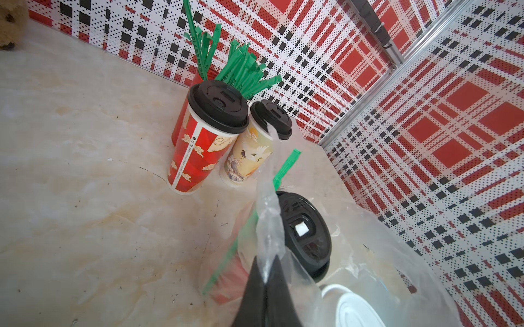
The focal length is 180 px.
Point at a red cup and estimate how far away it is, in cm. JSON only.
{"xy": [215, 119], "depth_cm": 22.8}
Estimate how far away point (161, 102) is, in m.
0.454
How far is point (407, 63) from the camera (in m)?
0.739
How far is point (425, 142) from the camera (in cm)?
65.9
